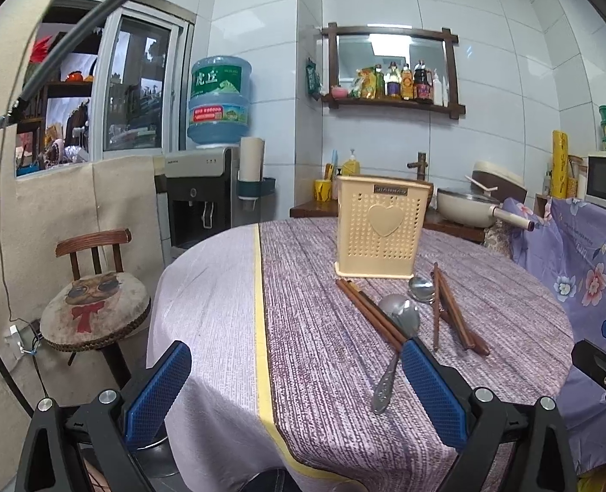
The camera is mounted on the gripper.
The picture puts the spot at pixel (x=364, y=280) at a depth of 404 millimetres.
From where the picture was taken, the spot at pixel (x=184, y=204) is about 1006 millimetres away.
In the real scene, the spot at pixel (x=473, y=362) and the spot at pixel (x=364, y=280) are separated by 220 millimetres, point to point.
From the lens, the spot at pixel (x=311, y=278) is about 401 millimetres away.
